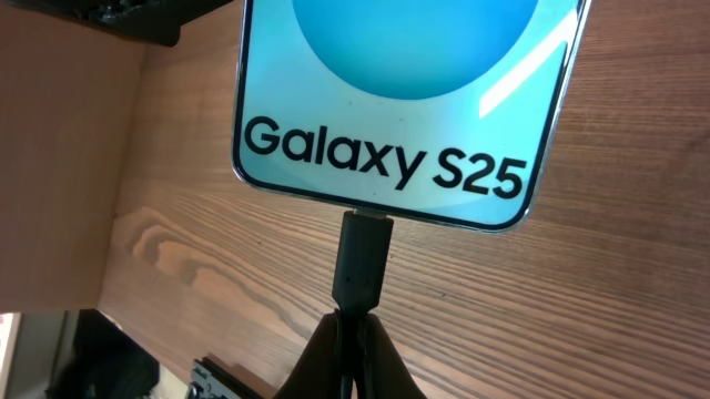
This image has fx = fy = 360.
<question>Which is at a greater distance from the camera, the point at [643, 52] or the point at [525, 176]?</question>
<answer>point at [643, 52]</answer>
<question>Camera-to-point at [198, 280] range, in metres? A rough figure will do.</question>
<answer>0.56</answer>
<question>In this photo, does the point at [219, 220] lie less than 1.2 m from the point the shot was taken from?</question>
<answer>yep</answer>
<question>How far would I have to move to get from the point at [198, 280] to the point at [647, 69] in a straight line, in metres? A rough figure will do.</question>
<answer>0.59</answer>
